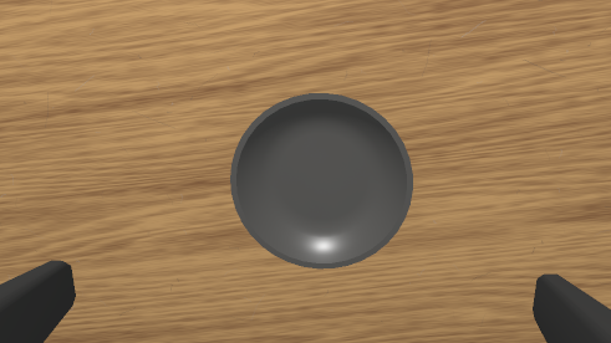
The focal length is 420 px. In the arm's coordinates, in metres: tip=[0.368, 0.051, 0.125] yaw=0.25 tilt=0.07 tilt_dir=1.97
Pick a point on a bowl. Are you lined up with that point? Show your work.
Bowl: at (321, 180)
Going straight down, the gripper lands at: (327, 158)
Offset right in the picture: about -0.003 m
Offset up in the picture: about -0.012 m
Picture right, in the arm's axes = (cos(yaw), sin(yaw)) = (cos(0.25), sin(0.25)) = (0.969, 0.247)
Picture up, in the arm's axes = (-sin(yaw), cos(yaw)) = (-0.247, 0.969)
Move = offset right * picture right + offset up * picture up = -0.003 * (0.969, 0.247) + (-0.012) * (-0.247, 0.969) = (0.000, -0.012) m
New position = tip + move = (0.368, 0.051) + (0.000, -0.012) = (0.368, 0.039) m
Length of the move = sqrt(0.000^2 + (-0.012)^2) = 0.012 m
Lined up (within 0.02 m)? 0.012 < 0.02, so yes
